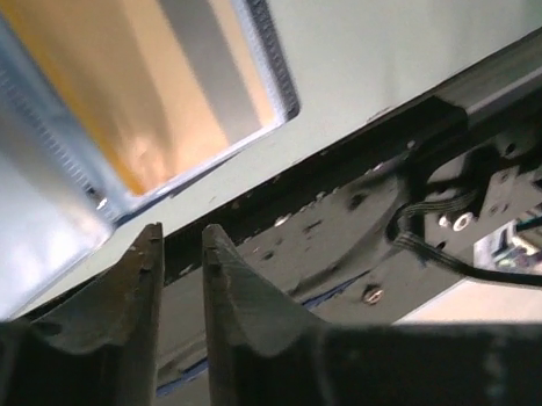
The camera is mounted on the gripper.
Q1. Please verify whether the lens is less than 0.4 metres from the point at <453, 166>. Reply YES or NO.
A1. YES

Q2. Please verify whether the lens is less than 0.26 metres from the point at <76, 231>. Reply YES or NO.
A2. YES

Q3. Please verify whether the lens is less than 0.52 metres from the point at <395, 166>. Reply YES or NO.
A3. YES

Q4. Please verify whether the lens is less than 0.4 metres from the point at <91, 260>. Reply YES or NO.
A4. YES

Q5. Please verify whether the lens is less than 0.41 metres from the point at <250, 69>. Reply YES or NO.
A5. YES

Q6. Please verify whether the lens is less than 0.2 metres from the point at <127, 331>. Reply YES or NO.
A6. YES

